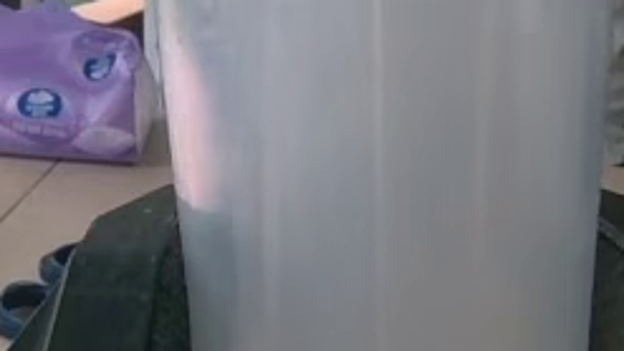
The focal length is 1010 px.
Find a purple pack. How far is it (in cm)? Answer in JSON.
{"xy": [39, 84], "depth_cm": 55.9}
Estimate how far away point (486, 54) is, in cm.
6.9
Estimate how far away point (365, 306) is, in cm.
7.4
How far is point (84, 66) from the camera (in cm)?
56.3
